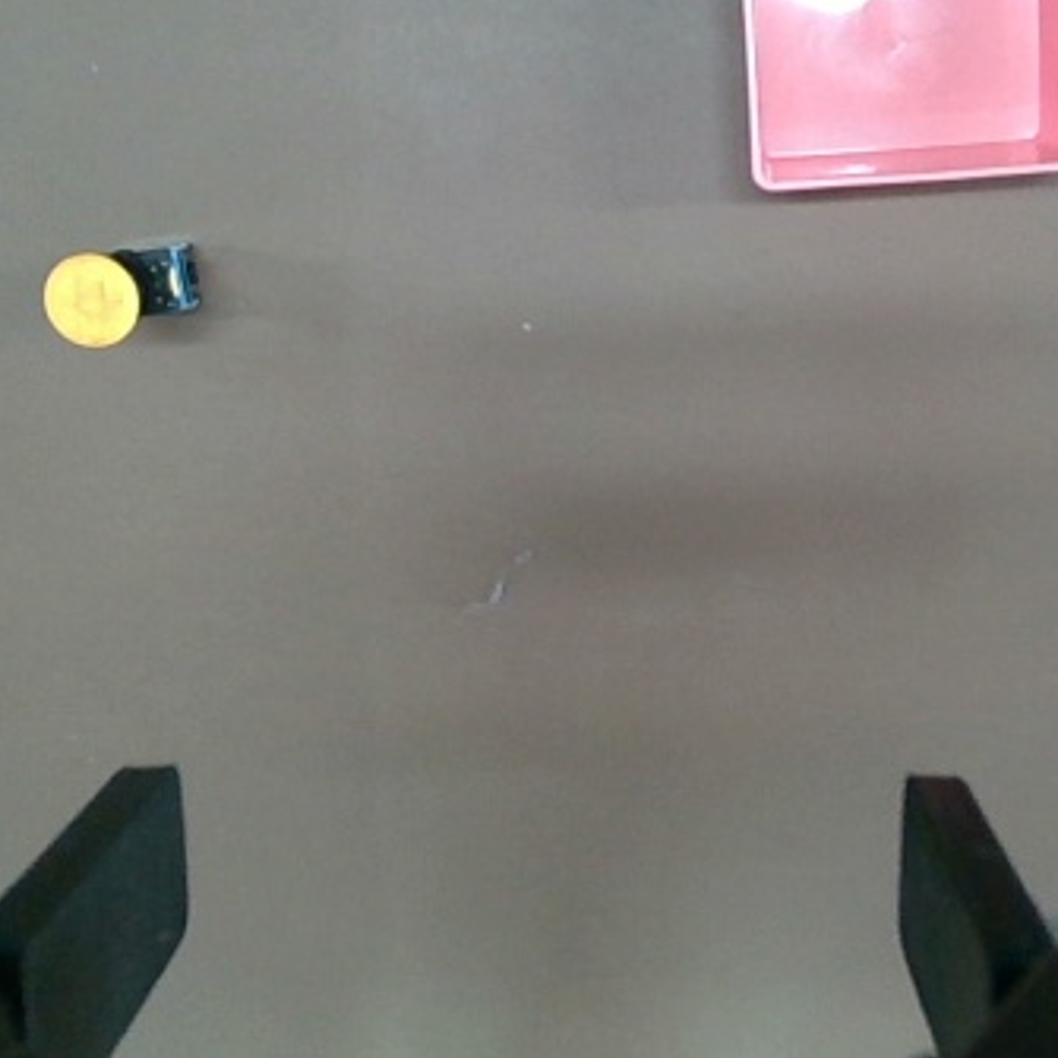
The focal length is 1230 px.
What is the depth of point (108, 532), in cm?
60.4
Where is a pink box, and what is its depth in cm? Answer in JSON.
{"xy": [926, 33], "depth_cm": 54.8}
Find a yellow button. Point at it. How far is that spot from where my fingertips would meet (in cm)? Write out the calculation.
Where the fingertips would meet: pixel (556, 806), depth ≈ 16.4 cm
Yellow button: pixel (93, 295), depth ≈ 50.0 cm
Forward = object depth - fingertip depth = 50.0 - 16.4 = 33.6 cm
Right of the fingertips ≈ -21.2 cm
Down from the fingertips ≈ -8.7 cm
Total distance = √(forward² + right² + down²) = √(33.6² + (-21.2)² + (-8.7)²) = 40.7 cm
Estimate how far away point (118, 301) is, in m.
0.501
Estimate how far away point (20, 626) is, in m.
0.614
